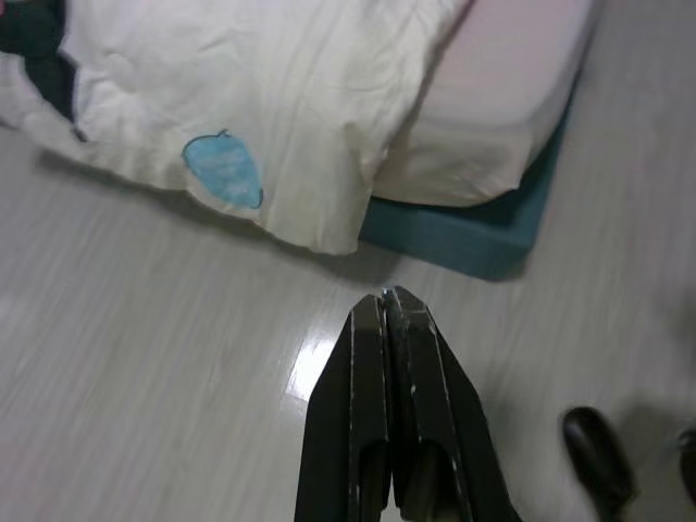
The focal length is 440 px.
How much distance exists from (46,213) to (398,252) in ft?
2.302

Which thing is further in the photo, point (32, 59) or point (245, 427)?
point (245, 427)

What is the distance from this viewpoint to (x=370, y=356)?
0.263 ft

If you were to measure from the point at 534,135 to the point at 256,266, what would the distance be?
534mm

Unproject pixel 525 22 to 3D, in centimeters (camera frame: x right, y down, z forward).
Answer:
(17.0, -23.3, 42.9)

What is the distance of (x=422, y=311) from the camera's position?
89 millimetres

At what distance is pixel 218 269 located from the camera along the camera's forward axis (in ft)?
2.643

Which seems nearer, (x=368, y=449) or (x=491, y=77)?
(x=368, y=449)

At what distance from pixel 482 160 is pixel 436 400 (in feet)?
1.281

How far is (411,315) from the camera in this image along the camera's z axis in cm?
8.7

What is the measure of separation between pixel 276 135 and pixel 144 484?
60.5 centimetres

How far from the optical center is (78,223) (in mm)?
859

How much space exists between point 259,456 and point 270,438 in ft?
0.100

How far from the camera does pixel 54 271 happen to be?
2.709 ft

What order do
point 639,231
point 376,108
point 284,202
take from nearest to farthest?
point 376,108 < point 284,202 < point 639,231

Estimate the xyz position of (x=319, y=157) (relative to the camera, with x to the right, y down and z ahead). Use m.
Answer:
(-0.032, -0.098, 0.418)

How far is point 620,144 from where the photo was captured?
843mm

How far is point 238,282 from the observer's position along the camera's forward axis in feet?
2.602

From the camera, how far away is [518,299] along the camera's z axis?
0.740 metres

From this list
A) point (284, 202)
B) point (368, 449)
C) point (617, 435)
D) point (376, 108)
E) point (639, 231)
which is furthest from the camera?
point (639, 231)

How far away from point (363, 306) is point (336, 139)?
1.085ft

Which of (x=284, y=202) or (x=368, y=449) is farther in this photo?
(x=284, y=202)

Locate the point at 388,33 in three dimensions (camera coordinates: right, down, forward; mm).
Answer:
(32, -200, 386)
